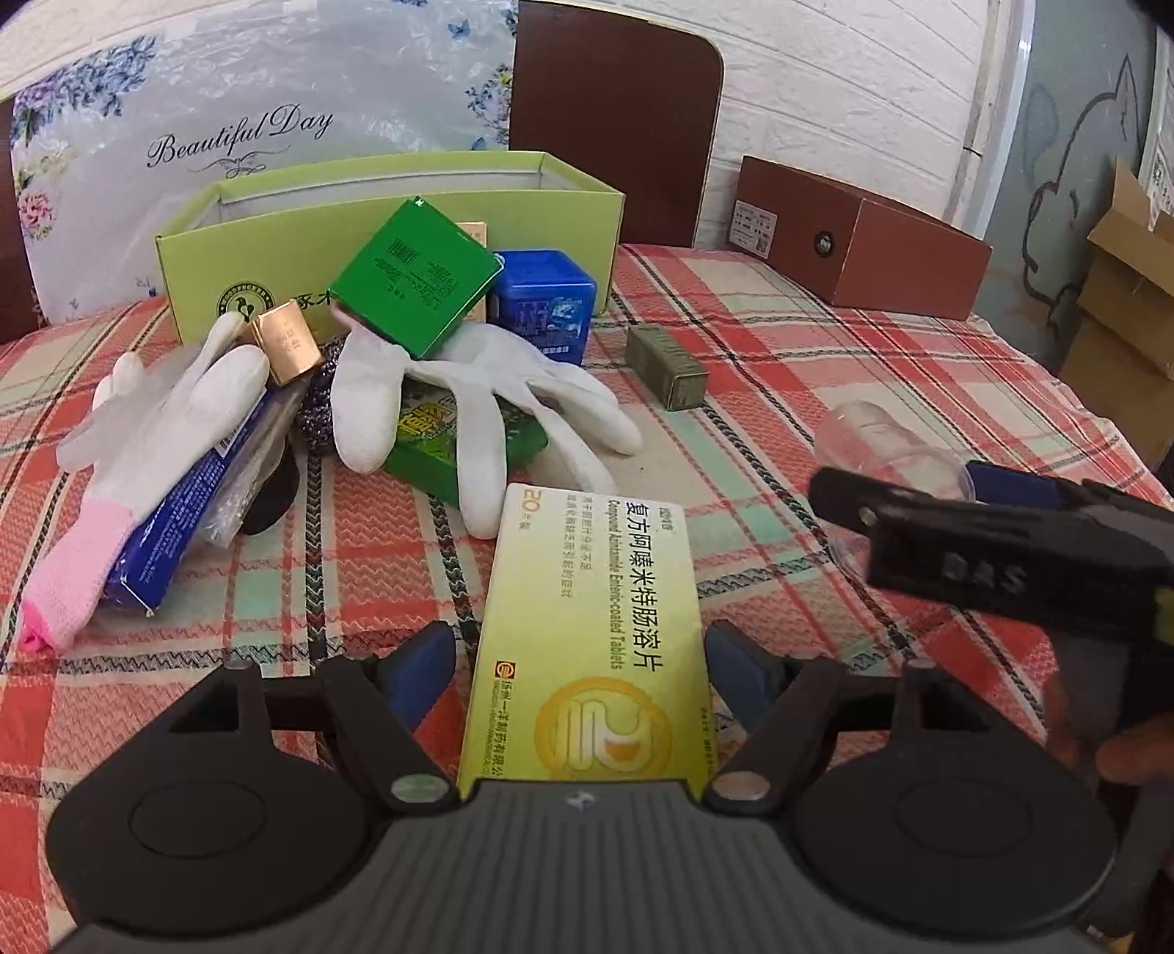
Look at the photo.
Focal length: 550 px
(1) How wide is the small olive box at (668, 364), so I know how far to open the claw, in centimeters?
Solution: Approximately 3.1 cm.
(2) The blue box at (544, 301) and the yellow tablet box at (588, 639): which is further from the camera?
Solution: The blue box lies farther out.
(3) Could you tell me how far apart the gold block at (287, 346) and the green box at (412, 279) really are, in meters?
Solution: My estimate is 0.069 m.
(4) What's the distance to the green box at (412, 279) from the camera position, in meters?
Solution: Estimated at 0.235 m.
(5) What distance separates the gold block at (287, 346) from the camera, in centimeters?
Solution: 19.8 cm, roughly.
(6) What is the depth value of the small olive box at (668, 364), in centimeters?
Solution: Roughly 28.6 cm.
